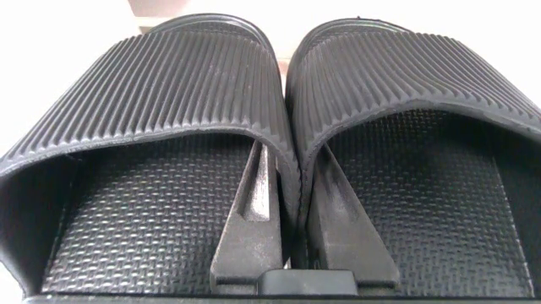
Along the camera's viewing axis, the spot at 380,172 is 13.2 centimeters out.
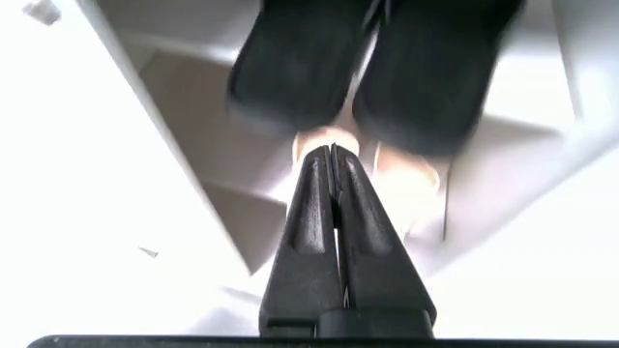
Along the camera's viewing axis, the spot at 191,318 is 73.2 centimeters out.
